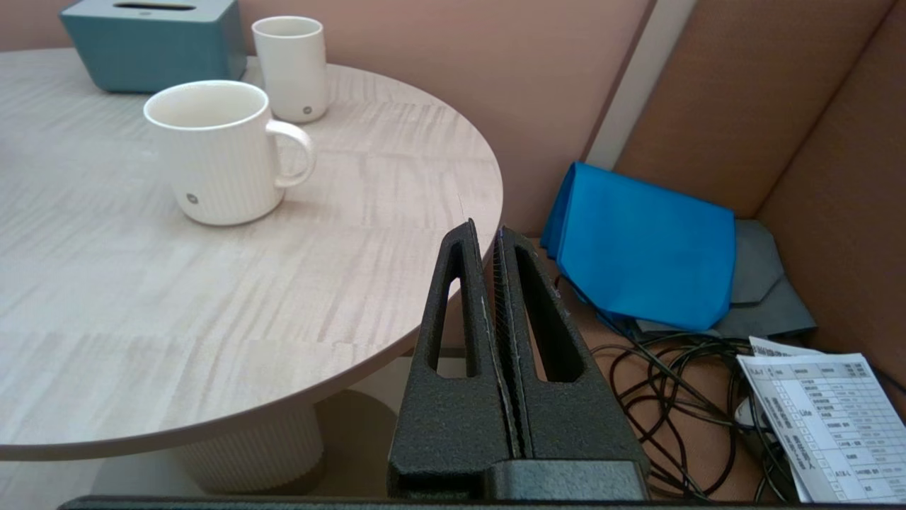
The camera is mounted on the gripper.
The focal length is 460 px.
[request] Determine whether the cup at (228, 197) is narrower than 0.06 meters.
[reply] no
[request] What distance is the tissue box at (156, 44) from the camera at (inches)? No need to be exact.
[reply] 20
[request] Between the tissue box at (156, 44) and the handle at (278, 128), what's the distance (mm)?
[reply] 291
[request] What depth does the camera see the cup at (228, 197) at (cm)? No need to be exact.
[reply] 37
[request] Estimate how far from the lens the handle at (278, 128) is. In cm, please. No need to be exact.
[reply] 36
